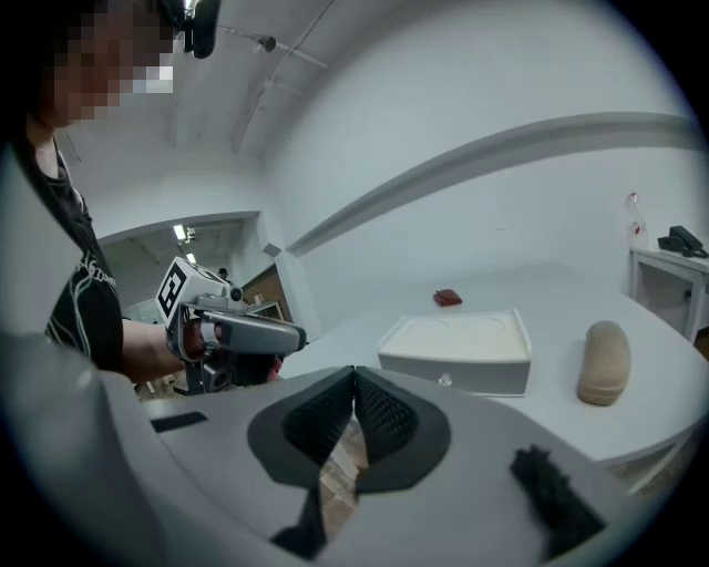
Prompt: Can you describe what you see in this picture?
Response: A wide-angle view from a gripper shows a white table with a few objects on it in a white-walled room, while a person on the left holds another gripper device.

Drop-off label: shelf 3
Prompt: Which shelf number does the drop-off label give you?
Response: The label says shelf 3.

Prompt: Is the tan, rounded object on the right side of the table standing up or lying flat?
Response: It is standing upright.

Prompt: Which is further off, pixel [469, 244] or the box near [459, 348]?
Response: Pixel [469, 244]

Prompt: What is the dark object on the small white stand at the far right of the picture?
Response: A black desk telephone

